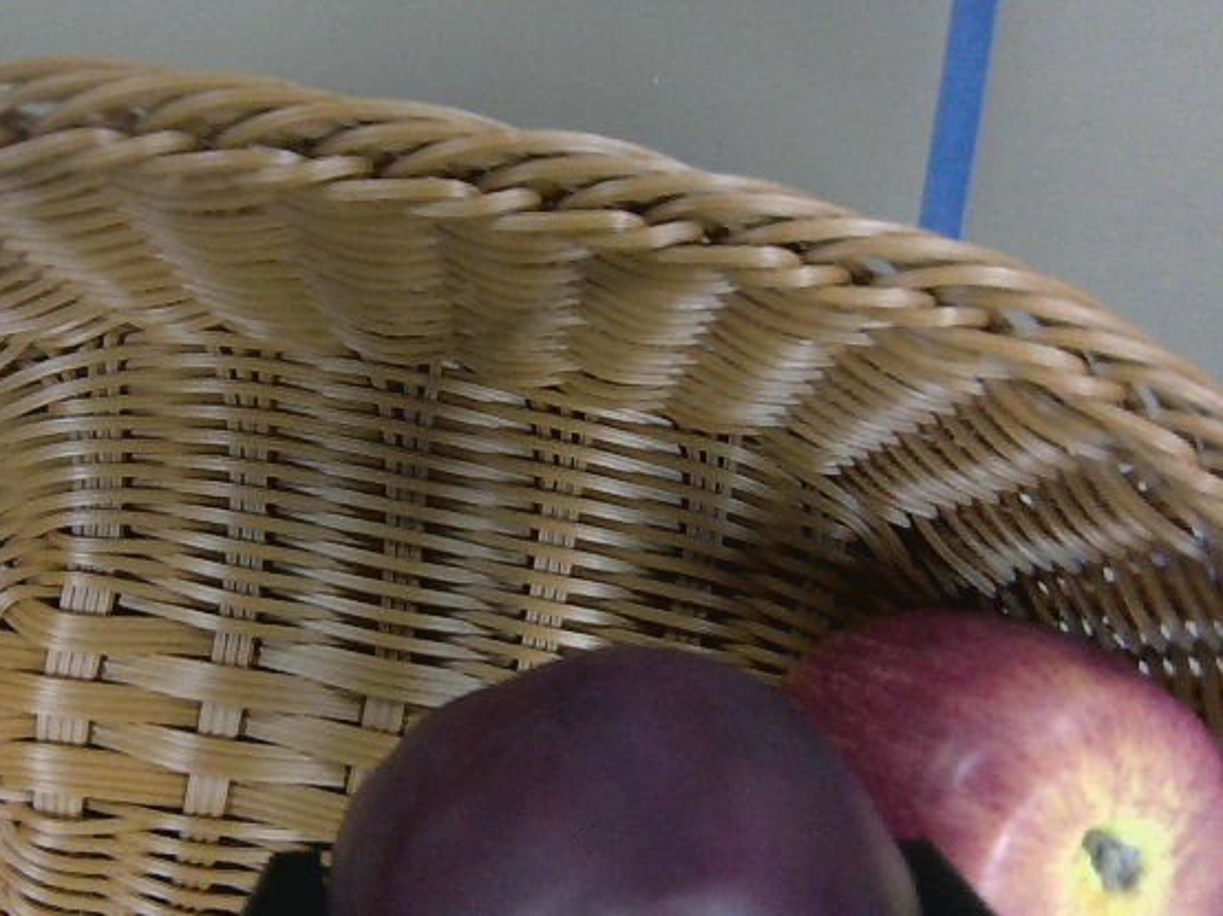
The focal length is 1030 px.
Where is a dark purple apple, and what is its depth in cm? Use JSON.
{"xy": [625, 853], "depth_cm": 11.3}
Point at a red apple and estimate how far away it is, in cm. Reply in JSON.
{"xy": [1047, 775], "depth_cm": 15.6}
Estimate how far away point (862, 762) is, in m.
0.168
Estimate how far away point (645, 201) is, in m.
0.157
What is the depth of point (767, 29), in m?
0.223
